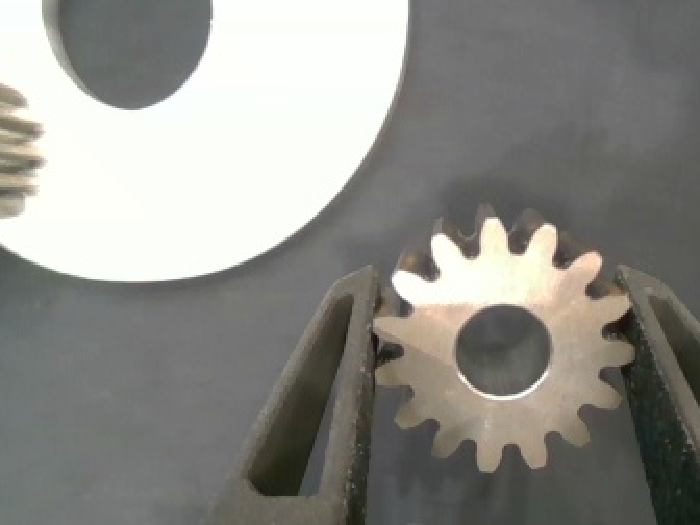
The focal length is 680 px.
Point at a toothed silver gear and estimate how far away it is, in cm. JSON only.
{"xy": [536, 278], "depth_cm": 10.3}
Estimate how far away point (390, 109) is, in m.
0.18
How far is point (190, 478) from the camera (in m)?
0.19
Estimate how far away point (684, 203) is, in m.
0.18
